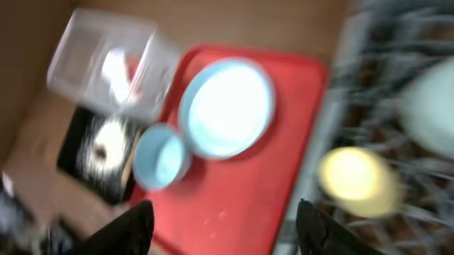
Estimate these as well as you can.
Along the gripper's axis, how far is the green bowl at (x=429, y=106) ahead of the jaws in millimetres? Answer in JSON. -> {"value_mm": 151}
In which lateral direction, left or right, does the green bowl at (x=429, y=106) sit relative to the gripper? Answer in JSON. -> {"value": "right"}
